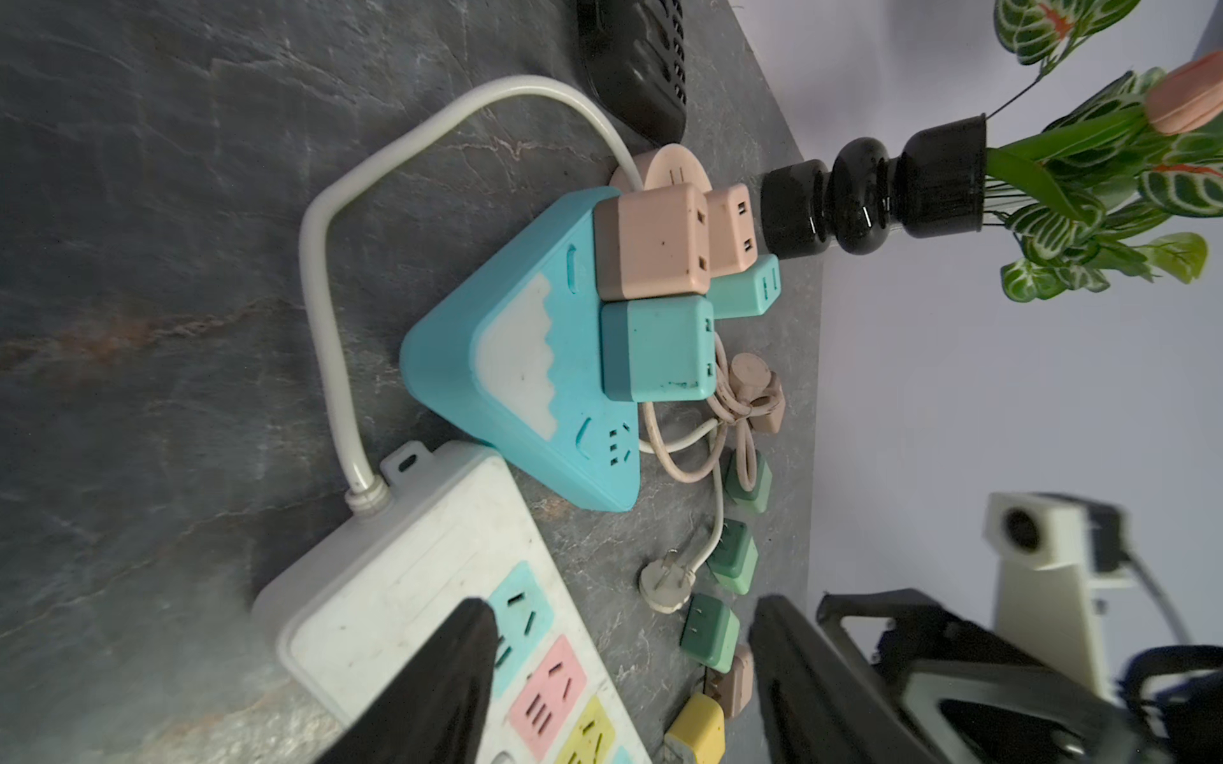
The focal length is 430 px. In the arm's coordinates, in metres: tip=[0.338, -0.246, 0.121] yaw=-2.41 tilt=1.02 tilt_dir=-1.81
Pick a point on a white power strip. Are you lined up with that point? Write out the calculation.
White power strip: at (350, 611)
Where the gripper would land if it went straight down: (438, 550)
Offset right in the picture ≈ -0.025 m
Offset up in the picture ≈ -0.010 m
Picture right, in the arm's axes = (cos(yaw), sin(yaw)) = (cos(-2.41), sin(-2.41)) = (-0.744, -0.668)
Picture up, in the arm's axes = (-sin(yaw), cos(yaw)) = (0.668, -0.744)
Move = offset right * picture right + offset up * picture up = -0.025 * (-0.744, -0.668) + (-0.010) * (0.668, -0.744) = (0.012, 0.024) m
New position = tip + move = (0.338, -0.246) + (0.012, 0.024) = (0.350, -0.222) m
Length of the move = sqrt(0.012^2 + 0.024^2) = 0.027 m
Lined up (within 0.02 m)? 0.027 >= 0.02, so no
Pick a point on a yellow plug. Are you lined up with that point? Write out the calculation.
Yellow plug: at (694, 728)
Where the gripper would land if it went straight down: (438, 550)
Offset right in the picture ≈ 0.207 m
Offset up in the picture ≈ -0.177 m
Picture right, in the arm's axes = (cos(yaw), sin(yaw)) = (cos(-2.41), sin(-2.41)) = (-0.744, -0.668)
Picture up, in the arm's axes = (-sin(yaw), cos(yaw)) = (0.668, -0.744)
Move = offset right * picture right + offset up * picture up = 0.207 * (-0.744, -0.668) + (-0.177) * (0.668, -0.744) = (-0.272, -0.007) m
New position = tip + move = (0.338, -0.246) + (-0.272, -0.007) = (0.066, -0.253) m
Length of the move = sqrt((-0.272)^2 + (-0.007)^2) = 0.272 m
Lined up (within 0.02 m)? 0.272 >= 0.02, so no
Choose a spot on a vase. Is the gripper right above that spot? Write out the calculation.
Vase: at (923, 189)
Where the gripper would land if it went straight down: (438, 550)
Offset right in the picture ≈ 0.373 m
Offset up in the picture ≈ 0.212 m
Picture right, in the arm's axes = (cos(yaw), sin(yaw)) = (cos(-2.41), sin(-2.41)) = (-0.744, -0.668)
Picture up, in the arm's axes = (-sin(yaw), cos(yaw)) = (0.668, -0.744)
Move = offset right * picture right + offset up * picture up = 0.373 * (-0.744, -0.668) + 0.212 * (0.668, -0.744) = (-0.136, -0.407) m
New position = tip + move = (0.338, -0.246) + (-0.136, -0.407) = (0.202, -0.653) m
Length of the move = sqrt((-0.136)^2 + (-0.407)^2) = 0.429 m
Lined up (within 0.02 m)? 0.429 >= 0.02, so no
